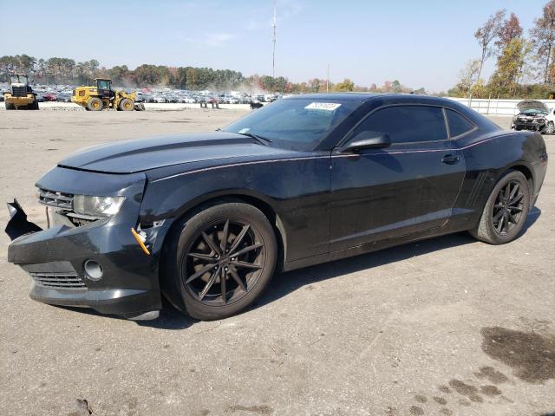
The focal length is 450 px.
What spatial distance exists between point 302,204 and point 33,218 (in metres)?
3.38

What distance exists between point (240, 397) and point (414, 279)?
2028 millimetres

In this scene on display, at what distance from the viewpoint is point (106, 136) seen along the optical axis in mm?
14805

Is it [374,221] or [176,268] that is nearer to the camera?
[176,268]

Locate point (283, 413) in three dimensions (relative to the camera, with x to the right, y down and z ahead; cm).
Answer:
(3, 97, 212)

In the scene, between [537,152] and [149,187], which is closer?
[149,187]

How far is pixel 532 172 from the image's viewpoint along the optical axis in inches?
188

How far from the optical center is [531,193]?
192 inches

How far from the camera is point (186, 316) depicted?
3.01 m

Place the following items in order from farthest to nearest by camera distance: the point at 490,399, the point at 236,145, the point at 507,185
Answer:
the point at 507,185 > the point at 236,145 > the point at 490,399

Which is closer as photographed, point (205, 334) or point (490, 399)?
point (490, 399)

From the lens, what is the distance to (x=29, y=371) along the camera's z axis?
2.39 meters

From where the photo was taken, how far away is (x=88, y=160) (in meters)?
3.03

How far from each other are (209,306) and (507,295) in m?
2.29

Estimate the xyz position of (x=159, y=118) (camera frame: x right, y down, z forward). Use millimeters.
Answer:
(-6947, -5306, 26562)

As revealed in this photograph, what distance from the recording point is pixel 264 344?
8.86ft

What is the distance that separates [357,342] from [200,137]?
199 cm

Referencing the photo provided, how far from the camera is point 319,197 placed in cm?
318

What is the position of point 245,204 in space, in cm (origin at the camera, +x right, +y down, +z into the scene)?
(-21, -3, 292)

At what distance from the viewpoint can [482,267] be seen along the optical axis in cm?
405

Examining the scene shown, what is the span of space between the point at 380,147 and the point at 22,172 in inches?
278

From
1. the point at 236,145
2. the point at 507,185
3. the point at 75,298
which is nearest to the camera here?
the point at 75,298

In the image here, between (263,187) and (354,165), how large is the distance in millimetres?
798
